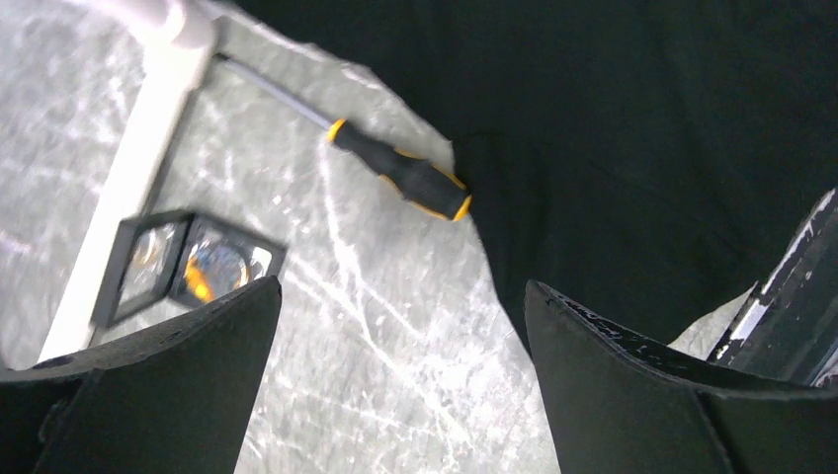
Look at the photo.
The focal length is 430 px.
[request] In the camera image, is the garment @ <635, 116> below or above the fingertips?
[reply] The garment @ <635, 116> appears above the fingertips in the camera image.
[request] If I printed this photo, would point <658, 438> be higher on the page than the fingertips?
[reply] No.
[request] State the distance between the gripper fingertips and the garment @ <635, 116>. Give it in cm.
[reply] The fingertips are 21.7 centimeters from the garment @ <635, 116>.
